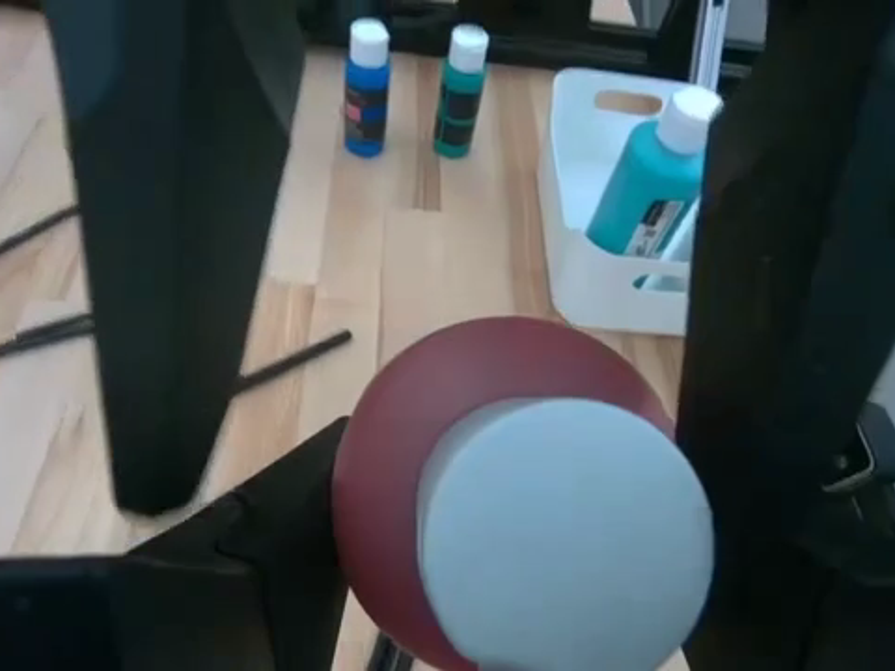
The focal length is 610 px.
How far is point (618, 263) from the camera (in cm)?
36.3
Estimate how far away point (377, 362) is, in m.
0.387
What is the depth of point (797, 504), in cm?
6.3
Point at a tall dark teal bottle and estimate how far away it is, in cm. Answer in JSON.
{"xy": [463, 73], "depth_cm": 44.7}
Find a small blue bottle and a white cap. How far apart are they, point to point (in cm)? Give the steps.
Small blue bottle: at (653, 187), depth ≈ 32.3 cm
White cap: at (696, 103), depth ≈ 30.4 cm
Gap across the image ≈ 4.1 cm
Depth gap = 32.3 - 30.4 = 1.9 cm
Total distance = √(gap across the image² + depth gap²) = √(4.1² + 1.9²) = 4.5 cm
